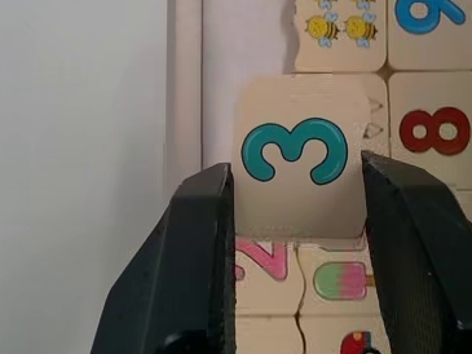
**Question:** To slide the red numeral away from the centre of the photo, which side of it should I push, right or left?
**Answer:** Left.

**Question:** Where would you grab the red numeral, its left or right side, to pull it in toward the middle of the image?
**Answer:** Left.

